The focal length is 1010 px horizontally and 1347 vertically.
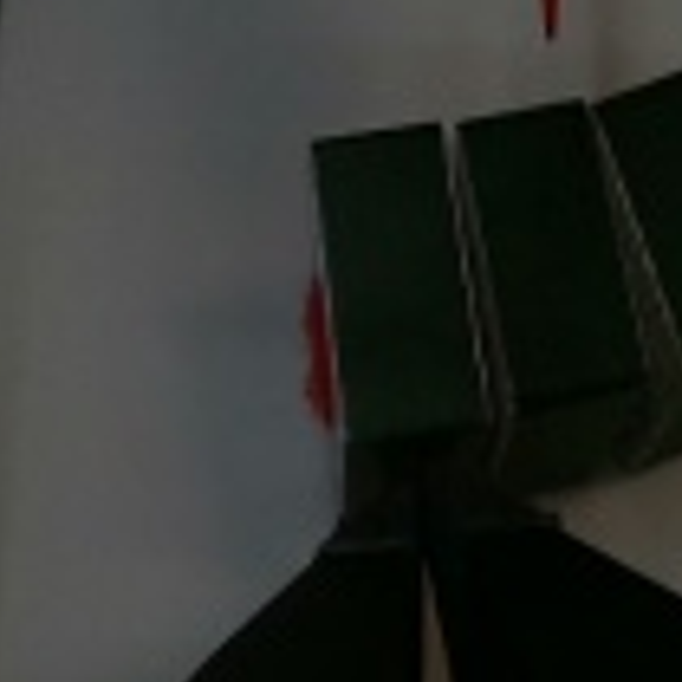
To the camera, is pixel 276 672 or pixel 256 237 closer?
pixel 276 672

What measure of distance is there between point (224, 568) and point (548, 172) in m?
0.071

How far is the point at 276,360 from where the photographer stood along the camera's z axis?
17.8 cm

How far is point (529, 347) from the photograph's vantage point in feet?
0.463

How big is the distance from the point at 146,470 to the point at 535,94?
92 millimetres

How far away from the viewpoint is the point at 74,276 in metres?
0.184

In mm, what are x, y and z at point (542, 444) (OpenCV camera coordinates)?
(30, 12, 148)

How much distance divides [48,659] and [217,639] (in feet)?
0.087

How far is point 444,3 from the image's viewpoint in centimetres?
20.5

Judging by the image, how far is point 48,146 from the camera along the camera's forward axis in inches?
7.61

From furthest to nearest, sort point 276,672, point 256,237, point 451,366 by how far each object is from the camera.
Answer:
point 256,237, point 451,366, point 276,672

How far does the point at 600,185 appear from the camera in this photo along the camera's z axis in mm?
151

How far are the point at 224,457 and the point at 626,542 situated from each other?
69 millimetres

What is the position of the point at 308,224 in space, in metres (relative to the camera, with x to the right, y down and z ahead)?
(-0.006, -0.016, 0.188)

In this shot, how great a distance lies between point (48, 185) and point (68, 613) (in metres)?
0.062

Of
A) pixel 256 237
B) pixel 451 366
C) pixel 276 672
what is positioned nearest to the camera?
pixel 276 672

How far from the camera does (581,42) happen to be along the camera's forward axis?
0.201 m

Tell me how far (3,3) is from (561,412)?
13.1cm

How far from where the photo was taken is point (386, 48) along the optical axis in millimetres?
201

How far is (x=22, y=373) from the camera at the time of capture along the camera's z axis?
7.00 inches

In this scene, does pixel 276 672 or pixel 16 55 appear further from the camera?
pixel 16 55

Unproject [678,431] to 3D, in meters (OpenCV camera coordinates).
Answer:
(0.054, 0.011, 0.157)

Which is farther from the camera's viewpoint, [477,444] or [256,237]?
[256,237]
